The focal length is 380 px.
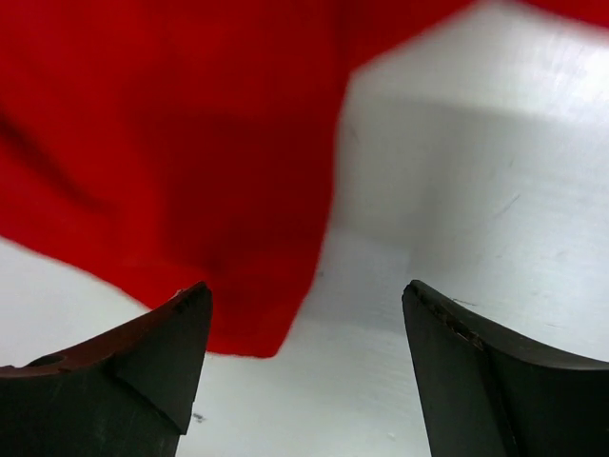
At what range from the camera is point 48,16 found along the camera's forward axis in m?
0.152

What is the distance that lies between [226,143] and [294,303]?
3.16 inches

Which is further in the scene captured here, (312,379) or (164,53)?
(312,379)

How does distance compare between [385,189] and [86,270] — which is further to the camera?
[86,270]

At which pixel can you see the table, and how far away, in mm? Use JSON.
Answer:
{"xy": [457, 190], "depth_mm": 132}

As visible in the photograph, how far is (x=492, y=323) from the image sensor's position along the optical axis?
9.8cm

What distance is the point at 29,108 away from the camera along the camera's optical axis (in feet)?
0.572

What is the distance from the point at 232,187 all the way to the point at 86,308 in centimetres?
15.7

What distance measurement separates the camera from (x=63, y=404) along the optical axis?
0.061 m

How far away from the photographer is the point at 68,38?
15.3 centimetres

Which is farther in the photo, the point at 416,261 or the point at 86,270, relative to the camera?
the point at 86,270

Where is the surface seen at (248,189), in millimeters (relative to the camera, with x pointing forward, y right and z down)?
(158, -25, -17)

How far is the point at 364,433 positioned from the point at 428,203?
0.144 m

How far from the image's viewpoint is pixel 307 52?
12.4 centimetres

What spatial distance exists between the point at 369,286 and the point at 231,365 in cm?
10.6

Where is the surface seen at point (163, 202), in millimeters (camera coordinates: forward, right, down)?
(172, -67, -13)

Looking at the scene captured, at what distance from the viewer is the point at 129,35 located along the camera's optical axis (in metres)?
0.143

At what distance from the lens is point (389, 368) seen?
0.181 metres
